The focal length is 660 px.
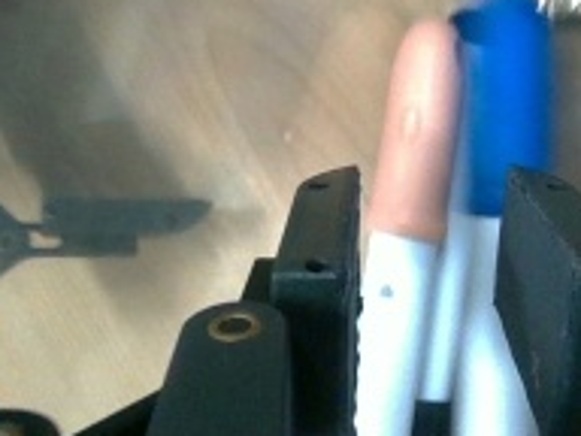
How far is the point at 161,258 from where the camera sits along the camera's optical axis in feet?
0.651

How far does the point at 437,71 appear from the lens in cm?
13.5

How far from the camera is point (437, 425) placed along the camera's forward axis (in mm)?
141

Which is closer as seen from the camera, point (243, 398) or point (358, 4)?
point (243, 398)

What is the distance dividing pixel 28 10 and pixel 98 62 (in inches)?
1.35

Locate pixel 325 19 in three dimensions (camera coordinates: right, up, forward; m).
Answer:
(0.010, 0.055, 0.182)

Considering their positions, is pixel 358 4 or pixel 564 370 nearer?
pixel 564 370

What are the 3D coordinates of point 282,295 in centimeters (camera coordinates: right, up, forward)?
(-0.1, -0.9, 7.8)

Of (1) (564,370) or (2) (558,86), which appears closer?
(1) (564,370)

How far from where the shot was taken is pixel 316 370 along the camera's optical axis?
80 millimetres

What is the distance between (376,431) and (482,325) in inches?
1.22

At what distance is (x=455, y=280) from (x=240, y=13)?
0.341 ft

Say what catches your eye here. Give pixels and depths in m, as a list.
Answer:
- peach-capped marker (410, 228): 0.135 m
- blue-capped marker (503, 107): 0.137 m

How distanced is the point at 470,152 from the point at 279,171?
0.062 metres

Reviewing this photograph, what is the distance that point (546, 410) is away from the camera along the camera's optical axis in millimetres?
81

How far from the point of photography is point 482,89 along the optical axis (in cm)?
13.9

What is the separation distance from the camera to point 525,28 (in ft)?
0.461

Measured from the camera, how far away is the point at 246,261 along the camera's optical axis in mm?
187
